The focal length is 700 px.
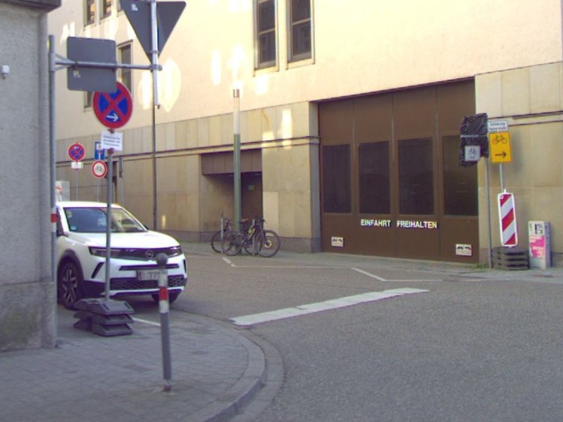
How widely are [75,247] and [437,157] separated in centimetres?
1058

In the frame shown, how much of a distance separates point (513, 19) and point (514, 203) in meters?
3.76

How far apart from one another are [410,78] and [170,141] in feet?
31.1

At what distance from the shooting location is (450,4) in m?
17.0

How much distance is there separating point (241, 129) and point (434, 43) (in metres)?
6.77

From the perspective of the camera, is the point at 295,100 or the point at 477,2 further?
the point at 295,100

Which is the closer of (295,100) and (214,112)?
(295,100)

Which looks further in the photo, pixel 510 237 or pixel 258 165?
pixel 258 165

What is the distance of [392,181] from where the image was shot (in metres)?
18.7

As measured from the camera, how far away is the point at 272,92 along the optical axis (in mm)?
21042

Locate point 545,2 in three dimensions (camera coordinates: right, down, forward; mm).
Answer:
(5229, -4108, 15560)

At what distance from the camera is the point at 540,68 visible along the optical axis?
15728 mm

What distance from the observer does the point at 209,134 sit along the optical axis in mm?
23100

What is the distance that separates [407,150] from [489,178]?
97.3 inches

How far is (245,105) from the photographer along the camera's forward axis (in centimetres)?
2184

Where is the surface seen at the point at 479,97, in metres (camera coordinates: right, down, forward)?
(4.21, -2.41, 16.54)

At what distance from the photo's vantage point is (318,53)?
19728 mm

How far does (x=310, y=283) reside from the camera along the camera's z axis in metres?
12.4

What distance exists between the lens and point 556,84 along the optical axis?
612 inches

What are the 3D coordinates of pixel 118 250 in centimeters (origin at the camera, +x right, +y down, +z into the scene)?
(-223, 53, 950)

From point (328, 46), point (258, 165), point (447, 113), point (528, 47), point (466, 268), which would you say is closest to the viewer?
point (466, 268)

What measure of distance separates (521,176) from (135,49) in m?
15.2

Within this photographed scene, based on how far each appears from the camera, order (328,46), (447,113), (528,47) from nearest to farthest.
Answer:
1. (528,47)
2. (447,113)
3. (328,46)
